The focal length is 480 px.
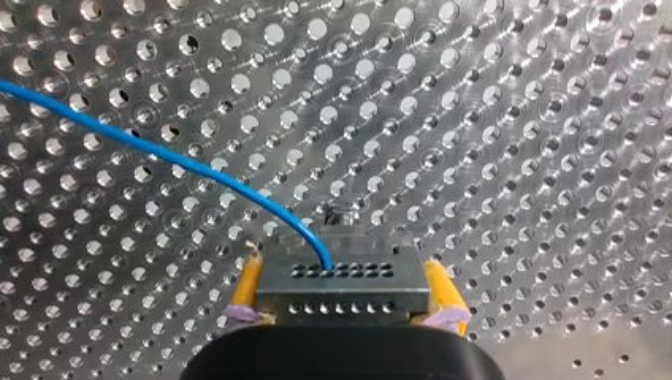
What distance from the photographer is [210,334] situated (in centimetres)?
29.5

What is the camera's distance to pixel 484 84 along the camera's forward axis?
23.1 cm

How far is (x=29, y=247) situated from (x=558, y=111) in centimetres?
29.3

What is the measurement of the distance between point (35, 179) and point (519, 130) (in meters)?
0.251

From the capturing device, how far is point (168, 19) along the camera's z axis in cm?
21.8

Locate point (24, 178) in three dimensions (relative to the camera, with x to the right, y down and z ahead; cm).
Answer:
(-16.4, -1.3, 25.1)

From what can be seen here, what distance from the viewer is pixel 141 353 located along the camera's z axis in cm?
30.3

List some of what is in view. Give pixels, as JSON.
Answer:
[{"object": "blue cable", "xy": [183, 162]}, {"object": "metal connector", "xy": [341, 287]}]

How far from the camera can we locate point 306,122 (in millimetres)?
239

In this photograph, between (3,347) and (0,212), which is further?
(3,347)

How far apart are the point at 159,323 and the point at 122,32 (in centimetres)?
17.0

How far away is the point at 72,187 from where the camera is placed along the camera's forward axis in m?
0.254

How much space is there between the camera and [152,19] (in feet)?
0.715

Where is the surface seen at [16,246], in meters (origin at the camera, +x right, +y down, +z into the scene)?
(-0.180, 0.024, 0.268)

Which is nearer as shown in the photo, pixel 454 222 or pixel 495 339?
pixel 454 222

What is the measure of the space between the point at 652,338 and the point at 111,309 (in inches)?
13.10

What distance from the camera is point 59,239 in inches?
10.50

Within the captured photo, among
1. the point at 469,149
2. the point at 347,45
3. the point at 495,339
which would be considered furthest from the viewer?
the point at 495,339
